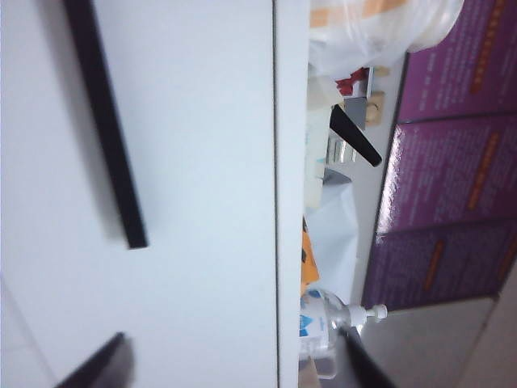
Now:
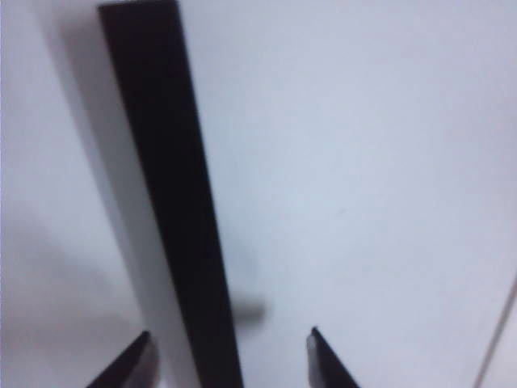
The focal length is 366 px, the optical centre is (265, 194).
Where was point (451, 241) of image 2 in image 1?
[232, 106]
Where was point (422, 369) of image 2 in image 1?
[241, 197]
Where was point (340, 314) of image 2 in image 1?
[184, 156]
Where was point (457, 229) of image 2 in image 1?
[233, 99]
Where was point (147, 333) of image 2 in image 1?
on the gripper
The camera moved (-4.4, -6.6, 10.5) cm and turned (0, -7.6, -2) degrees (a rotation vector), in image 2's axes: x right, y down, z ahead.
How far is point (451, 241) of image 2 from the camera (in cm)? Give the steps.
In image 1: (232, 106)
Lens distortion: small
With the camera's turn undone = (232, 106) rotated by (0, 7.6, 2) degrees = (284, 106)
Parallax in x = 284 − 451 = -167 px
Pixels from centre = 284 − 265 = 19 px
Depth = (focal length × move right − pixels from centre × move ahead) ÷ parallax = (366 × (-4.4) − 19 × 10.5) ÷ (-167) = (-1610.4 − 199.5) ÷ (-167) = -1809.9 ÷ (-167) = 10.8 cm
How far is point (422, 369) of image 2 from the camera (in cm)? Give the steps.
In image 1: (241, 197)
Lens distortion: small
With the camera's turn undone = (241, 197) rotated by (0, 7.6, 2) degrees = (290, 197)
Parallax in y = 197 − 369 = -172 px
Pixels from centre = 197 − 194 = 3 px
Depth = (focal length × move down − pixels from centre × move ahead) ÷ parallax = (366 × (-6.6) − 3 × 10.5) ÷ (-172) = (-2415.6 − 31.5) ÷ (-172) = -2447.1 ÷ (-172) = 14.2 cm
